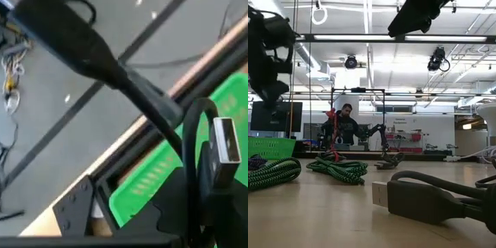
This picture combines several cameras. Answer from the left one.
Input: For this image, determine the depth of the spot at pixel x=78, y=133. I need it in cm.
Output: about 164.6 cm
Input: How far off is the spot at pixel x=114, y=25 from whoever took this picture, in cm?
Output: about 170.2 cm
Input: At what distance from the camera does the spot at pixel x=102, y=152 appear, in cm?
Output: about 150.1 cm
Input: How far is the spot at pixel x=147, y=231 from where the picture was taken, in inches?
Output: about 2.4 in
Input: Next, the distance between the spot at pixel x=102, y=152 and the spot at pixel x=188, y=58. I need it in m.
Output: about 0.652 m
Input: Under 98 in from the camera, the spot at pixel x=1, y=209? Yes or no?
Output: yes
